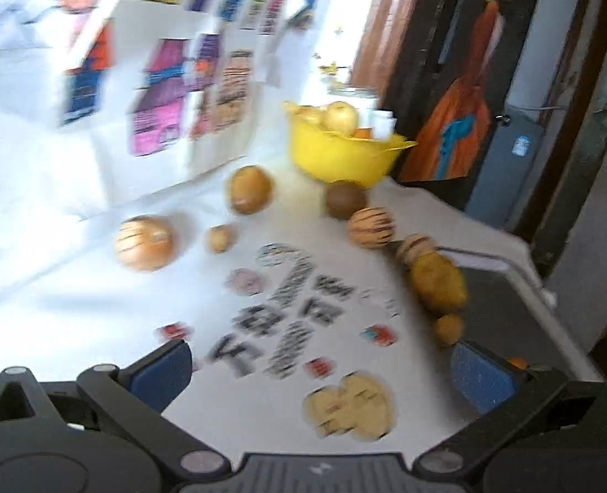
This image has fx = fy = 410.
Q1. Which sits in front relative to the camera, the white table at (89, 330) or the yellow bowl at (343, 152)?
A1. white table

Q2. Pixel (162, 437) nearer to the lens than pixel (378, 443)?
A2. yes

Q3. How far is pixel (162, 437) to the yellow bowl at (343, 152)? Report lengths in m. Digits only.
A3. 0.544

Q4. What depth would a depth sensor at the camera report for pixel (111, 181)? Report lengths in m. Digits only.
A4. 0.310

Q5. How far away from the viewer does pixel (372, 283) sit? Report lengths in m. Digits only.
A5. 0.417

